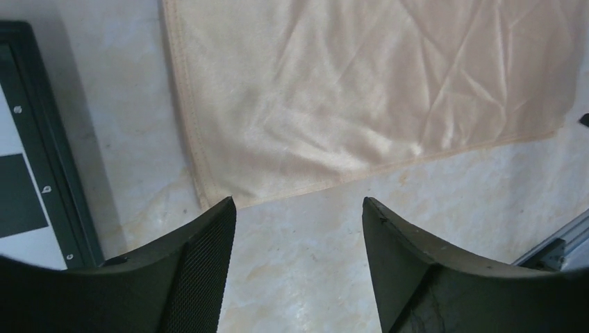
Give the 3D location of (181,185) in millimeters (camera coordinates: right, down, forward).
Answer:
(-72, 12, 182)

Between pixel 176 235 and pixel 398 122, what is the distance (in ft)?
0.70

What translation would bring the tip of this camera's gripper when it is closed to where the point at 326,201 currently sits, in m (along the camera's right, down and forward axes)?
(0.021, 0.009, 0.091)

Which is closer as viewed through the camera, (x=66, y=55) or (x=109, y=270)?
(x=109, y=270)

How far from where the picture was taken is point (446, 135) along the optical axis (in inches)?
11.64

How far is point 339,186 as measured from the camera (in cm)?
24.4

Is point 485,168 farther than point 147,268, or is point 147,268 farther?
point 485,168

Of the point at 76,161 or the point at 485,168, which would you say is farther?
the point at 485,168

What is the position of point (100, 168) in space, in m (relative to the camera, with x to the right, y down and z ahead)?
(-0.106, 0.001, 0.159)

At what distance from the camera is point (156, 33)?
0.16m

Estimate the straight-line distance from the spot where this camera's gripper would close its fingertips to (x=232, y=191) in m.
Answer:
0.07

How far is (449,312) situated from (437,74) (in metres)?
0.25

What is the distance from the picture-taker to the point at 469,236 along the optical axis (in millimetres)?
366

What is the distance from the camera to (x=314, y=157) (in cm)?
22.5

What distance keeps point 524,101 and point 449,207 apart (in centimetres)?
16.2

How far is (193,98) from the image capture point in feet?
0.57

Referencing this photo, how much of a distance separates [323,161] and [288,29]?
0.315ft

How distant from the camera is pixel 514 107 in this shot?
345 mm

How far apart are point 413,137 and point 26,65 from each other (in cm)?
26.4

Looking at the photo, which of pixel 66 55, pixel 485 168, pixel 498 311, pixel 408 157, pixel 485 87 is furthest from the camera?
pixel 485 168

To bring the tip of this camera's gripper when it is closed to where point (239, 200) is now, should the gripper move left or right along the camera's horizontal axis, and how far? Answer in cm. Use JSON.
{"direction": "left", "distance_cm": 4.0}

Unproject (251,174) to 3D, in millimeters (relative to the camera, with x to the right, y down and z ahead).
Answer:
(-32, 5, 203)

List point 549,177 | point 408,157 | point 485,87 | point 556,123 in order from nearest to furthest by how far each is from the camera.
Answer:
point 408,157 → point 485,87 → point 556,123 → point 549,177

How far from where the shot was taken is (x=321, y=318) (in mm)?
271

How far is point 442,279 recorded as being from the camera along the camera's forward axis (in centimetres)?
6.5

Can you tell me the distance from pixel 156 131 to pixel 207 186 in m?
0.04

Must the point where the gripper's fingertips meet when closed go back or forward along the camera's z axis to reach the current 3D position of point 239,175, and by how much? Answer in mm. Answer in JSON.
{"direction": "forward", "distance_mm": 50}
